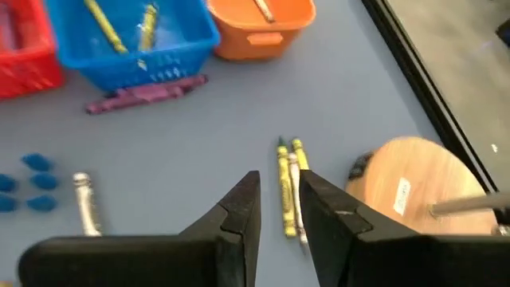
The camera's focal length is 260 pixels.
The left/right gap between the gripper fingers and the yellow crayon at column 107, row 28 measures 0.15 m left.
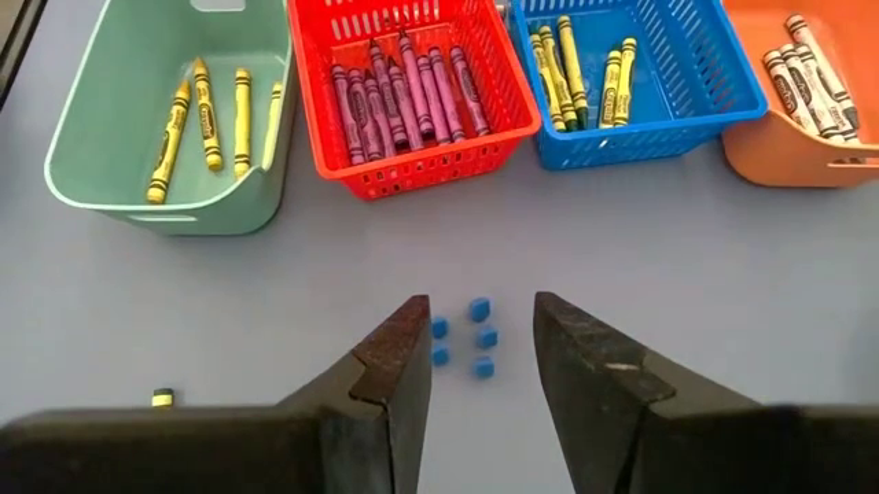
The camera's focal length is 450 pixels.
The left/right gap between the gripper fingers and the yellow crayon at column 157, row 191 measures 0.18 m left.
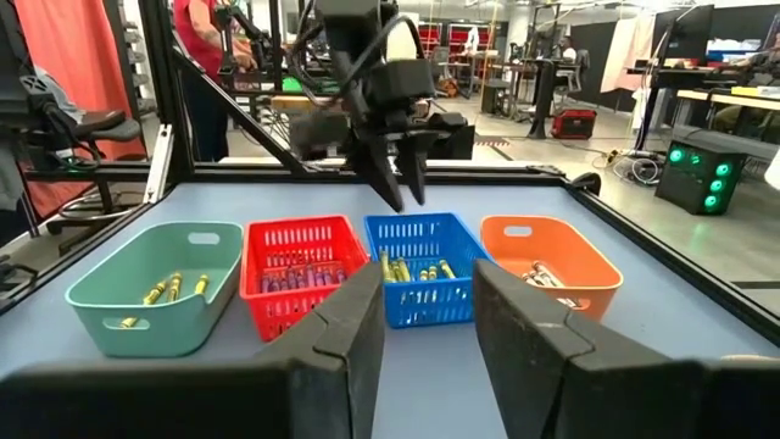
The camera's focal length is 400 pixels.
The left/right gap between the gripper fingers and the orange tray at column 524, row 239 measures 0.15 m right.
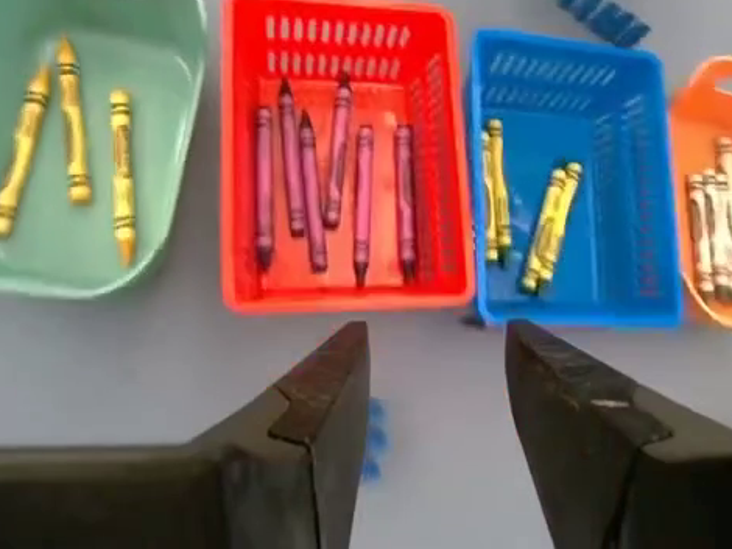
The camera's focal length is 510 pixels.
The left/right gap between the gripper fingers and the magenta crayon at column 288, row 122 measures 0.07 m left.
